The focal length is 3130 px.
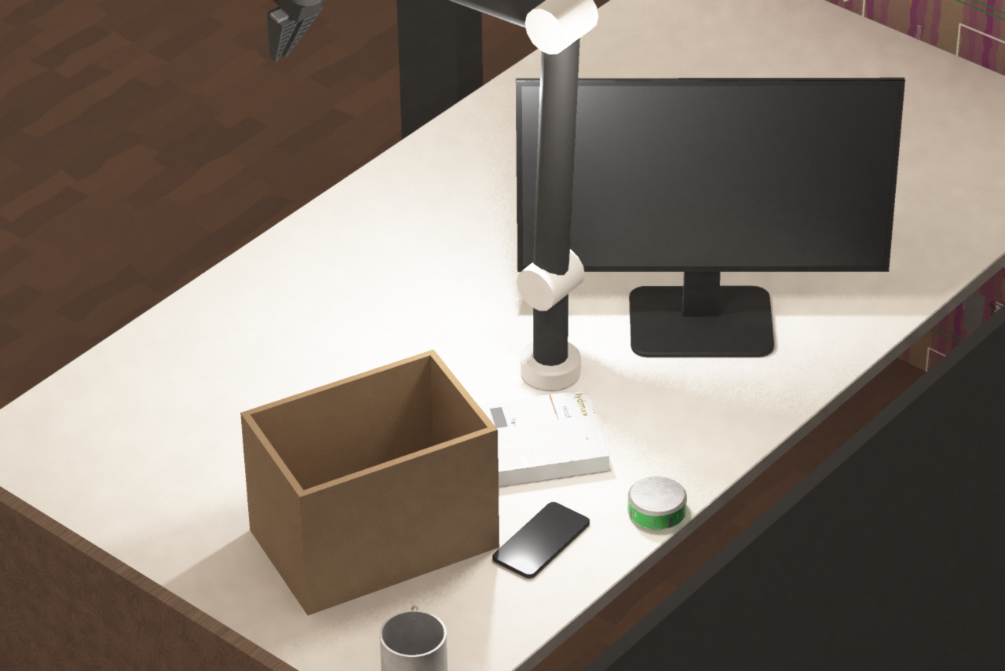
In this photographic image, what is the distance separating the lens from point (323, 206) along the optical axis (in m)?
5.095

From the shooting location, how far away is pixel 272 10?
4701mm

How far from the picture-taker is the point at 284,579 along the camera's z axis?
14.420 feet

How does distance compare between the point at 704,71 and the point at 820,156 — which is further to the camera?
the point at 704,71

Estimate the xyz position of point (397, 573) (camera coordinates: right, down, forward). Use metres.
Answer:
(-0.147, 0.334, 4.382)

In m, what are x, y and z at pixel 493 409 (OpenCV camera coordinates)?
(-0.013, 0.110, 4.640)

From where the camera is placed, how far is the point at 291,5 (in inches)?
184.28

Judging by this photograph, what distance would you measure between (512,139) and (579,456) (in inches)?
33.65

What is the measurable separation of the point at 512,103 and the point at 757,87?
83.7 cm

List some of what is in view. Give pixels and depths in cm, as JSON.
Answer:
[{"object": "mug", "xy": [413, 642], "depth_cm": 425.4}, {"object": "monitor", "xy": [720, 193], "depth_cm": 468.4}]

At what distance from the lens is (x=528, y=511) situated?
4508 millimetres

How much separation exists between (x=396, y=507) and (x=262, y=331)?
0.628m

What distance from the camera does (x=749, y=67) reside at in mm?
5398

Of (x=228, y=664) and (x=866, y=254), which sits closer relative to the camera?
(x=228, y=664)

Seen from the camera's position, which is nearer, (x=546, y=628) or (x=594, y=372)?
(x=546, y=628)

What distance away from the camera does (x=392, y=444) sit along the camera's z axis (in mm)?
4507

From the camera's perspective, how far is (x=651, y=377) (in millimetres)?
4744

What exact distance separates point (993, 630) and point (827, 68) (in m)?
1.199
